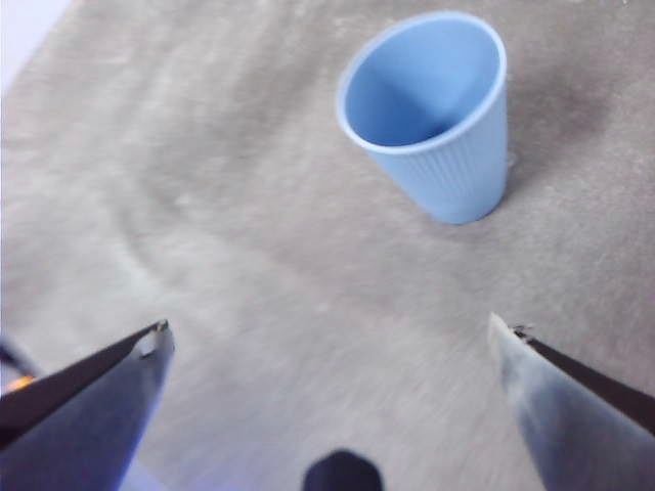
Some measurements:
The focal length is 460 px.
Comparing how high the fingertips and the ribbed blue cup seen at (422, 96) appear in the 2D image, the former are lower.
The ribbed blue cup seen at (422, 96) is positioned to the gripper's right.
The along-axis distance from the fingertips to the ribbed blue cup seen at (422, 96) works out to 189 millimetres.
